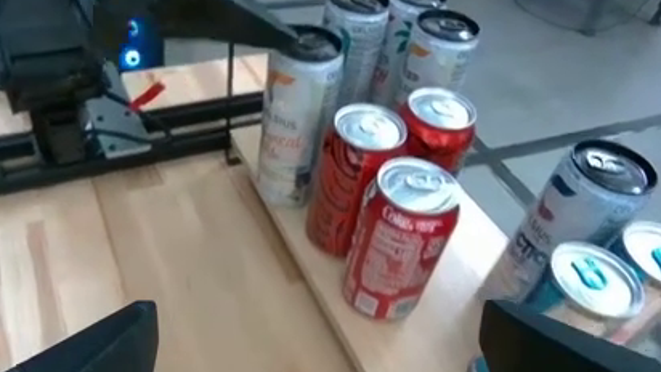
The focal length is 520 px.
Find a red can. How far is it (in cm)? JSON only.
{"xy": [411, 209], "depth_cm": 33.5}
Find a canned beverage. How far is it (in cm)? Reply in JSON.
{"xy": [305, 66], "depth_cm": 38.3}
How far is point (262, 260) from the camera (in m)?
0.508
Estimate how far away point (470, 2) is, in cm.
296.2
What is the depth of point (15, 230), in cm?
50.1
